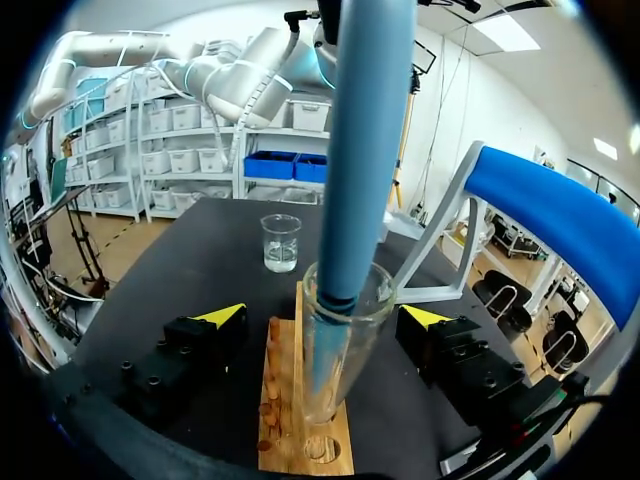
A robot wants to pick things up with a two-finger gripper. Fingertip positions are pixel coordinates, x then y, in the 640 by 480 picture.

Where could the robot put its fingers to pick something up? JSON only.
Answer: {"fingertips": [[254, 238], [305, 239]]}

